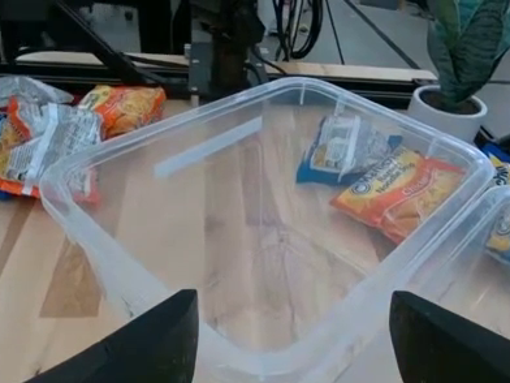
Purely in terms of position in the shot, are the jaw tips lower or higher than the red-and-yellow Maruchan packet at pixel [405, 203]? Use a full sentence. In the shot, the jaw tips appear lower than the red-and-yellow Maruchan packet at pixel [405, 203].
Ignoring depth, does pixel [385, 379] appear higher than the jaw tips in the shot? No.
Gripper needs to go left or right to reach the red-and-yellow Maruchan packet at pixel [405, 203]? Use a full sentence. To line up with the red-and-yellow Maruchan packet at pixel [405, 203], the gripper must shift right.
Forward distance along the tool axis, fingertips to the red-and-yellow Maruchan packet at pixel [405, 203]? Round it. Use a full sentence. Measured along the approach axis, the fingertips are short of the red-and-yellow Maruchan packet at pixel [405, 203] by 29 cm.
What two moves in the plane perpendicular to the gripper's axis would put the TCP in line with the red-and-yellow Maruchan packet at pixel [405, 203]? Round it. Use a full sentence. Aligning the claw with the red-and-yellow Maruchan packet at pixel [405, 203] in the end effector's frame takes 13 cm to the right and 6 cm down.
